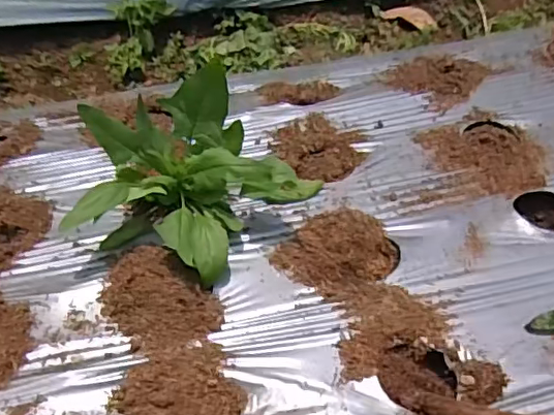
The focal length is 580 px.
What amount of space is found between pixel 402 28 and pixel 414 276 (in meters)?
0.89

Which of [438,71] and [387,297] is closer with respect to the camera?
[387,297]

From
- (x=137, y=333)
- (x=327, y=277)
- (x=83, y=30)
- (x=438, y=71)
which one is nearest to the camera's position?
(x=137, y=333)

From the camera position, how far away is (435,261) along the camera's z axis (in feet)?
2.10

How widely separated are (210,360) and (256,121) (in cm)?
38.1

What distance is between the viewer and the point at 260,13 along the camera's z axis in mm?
1375

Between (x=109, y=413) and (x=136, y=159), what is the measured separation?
0.28m

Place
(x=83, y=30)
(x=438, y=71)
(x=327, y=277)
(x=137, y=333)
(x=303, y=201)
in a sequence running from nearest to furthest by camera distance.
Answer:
(x=137, y=333), (x=327, y=277), (x=303, y=201), (x=438, y=71), (x=83, y=30)

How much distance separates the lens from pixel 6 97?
1.21m

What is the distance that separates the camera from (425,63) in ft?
2.99

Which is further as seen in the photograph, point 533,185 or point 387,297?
point 533,185

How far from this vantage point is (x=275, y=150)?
0.78 metres

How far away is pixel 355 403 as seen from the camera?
52.3 centimetres

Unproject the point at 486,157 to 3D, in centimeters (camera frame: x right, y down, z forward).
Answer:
(26.3, -6.0, 76.9)

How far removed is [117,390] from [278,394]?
0.15 m

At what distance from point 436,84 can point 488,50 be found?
159 millimetres

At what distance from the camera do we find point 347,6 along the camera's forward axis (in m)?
1.42

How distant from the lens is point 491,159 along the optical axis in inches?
30.07

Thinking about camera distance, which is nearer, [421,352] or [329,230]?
[421,352]

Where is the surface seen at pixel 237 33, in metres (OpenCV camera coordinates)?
(-0.092, -0.379, 1.328)

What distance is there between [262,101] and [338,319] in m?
0.38

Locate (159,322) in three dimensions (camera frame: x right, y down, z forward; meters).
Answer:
(-0.119, 0.117, 0.565)

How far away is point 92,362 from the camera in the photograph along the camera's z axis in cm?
54.0
